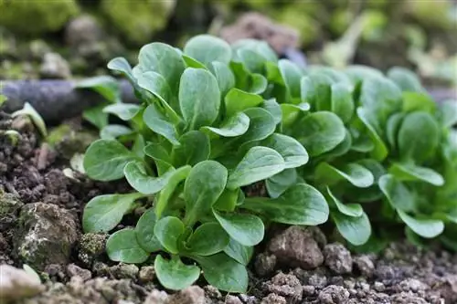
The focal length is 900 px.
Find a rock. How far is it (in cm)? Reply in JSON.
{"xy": [45, 235], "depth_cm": 43.5}
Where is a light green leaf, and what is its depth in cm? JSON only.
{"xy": [198, 98], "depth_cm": 46.8}
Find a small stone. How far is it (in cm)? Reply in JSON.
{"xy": [296, 248], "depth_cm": 47.6}
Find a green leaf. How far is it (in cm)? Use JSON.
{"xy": [292, 206], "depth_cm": 47.5}
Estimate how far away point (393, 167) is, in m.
0.531
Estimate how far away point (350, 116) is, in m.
0.527
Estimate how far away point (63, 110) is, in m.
0.552
